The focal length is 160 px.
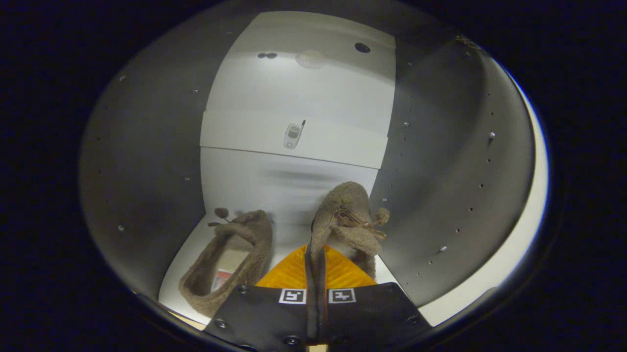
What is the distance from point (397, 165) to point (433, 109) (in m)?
0.127

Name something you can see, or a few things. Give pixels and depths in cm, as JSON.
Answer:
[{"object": "white cross panel", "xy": [342, 146], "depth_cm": 27.6}, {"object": "open shoe cabinet", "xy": [255, 181], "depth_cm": 27.1}, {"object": "small metal fitting", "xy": [293, 135], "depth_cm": 25.3}]

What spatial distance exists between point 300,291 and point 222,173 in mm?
262

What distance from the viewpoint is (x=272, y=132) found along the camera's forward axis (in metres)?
0.244

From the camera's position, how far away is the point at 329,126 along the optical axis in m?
0.259

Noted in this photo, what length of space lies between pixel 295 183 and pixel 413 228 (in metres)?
0.215

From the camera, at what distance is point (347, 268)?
99mm

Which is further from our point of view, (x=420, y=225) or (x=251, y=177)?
(x=251, y=177)

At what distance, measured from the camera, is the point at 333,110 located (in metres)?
0.251

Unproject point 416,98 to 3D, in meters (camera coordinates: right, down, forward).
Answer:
(0.168, -0.164, 0.195)

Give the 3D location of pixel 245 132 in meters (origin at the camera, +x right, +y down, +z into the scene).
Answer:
(-0.119, -0.095, 0.234)

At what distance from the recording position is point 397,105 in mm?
250

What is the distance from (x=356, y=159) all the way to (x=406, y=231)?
0.171m

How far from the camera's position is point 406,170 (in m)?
0.230

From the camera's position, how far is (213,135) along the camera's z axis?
0.728 ft

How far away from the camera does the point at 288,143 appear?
0.257 meters

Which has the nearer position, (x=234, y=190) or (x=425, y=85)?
(x=425, y=85)
